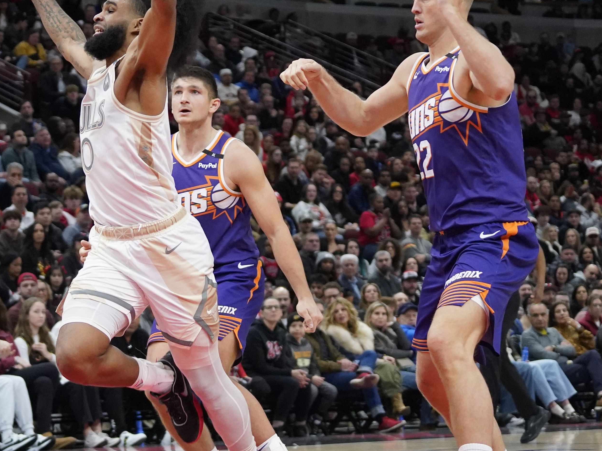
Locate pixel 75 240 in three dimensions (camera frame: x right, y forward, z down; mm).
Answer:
(-2318, 12950, 154)

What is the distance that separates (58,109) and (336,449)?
8.30 metres

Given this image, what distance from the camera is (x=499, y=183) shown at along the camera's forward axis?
4628 mm

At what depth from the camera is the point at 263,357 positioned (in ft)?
38.1

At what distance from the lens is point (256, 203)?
5645 mm

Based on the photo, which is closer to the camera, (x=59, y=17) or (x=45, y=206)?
(x=59, y=17)

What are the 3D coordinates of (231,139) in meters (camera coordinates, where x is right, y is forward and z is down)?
(-0.32, 5.83, -0.40)

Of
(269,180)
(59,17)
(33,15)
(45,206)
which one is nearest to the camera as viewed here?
(59,17)

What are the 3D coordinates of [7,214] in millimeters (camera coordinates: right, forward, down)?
(-2929, 12568, -107)

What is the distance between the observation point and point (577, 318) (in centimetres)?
1388

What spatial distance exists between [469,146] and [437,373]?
2.80 ft

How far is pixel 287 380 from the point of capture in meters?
11.5

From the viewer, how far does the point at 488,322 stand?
14.5 ft

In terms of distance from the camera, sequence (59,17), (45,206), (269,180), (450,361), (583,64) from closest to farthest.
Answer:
1. (450,361)
2. (59,17)
3. (45,206)
4. (269,180)
5. (583,64)

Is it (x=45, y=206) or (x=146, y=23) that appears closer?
(x=146, y=23)

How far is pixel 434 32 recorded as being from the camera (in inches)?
193

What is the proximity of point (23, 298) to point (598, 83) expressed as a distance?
17101mm

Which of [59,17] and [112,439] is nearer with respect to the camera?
[59,17]

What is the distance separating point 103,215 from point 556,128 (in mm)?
19689

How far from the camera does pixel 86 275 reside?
4.68 meters

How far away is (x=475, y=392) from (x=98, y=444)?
7.01 m

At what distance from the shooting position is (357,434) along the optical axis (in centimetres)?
1207

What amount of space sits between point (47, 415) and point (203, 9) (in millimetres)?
6245
